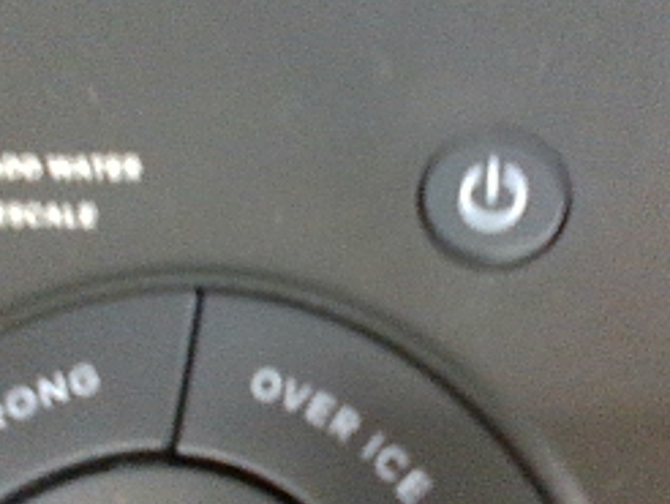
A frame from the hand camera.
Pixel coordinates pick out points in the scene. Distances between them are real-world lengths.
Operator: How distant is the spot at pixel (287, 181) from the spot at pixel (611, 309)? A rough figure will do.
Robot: 3 cm.
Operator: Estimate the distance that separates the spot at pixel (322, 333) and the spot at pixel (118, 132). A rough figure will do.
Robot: 3 cm.
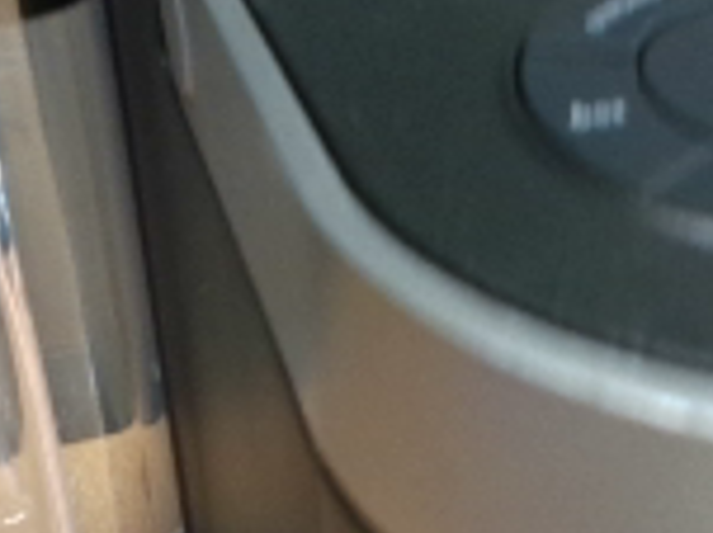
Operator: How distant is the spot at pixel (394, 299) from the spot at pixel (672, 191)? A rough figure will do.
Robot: 3 cm.
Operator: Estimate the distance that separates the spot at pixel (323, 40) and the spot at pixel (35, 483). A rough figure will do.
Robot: 12 cm.
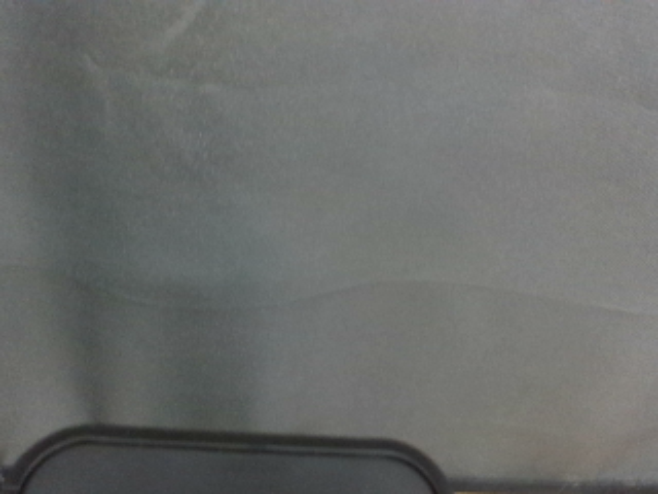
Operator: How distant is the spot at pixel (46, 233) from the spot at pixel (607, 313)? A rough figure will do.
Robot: 32 cm.
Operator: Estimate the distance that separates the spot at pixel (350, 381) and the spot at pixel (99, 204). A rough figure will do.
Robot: 20 cm.
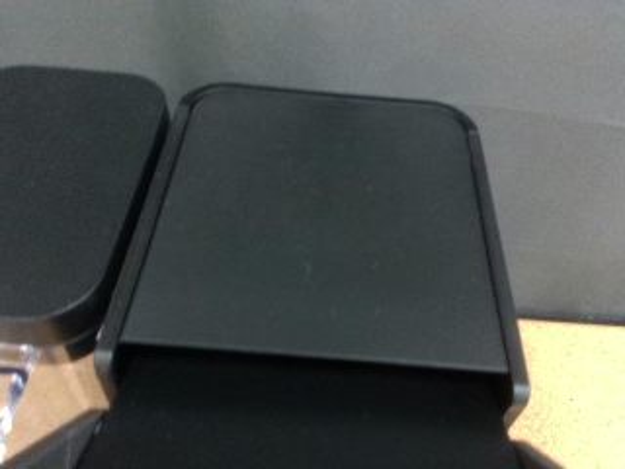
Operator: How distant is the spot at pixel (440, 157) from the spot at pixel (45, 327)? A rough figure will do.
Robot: 15 cm.
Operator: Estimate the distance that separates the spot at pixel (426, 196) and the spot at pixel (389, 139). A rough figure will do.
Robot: 3 cm.
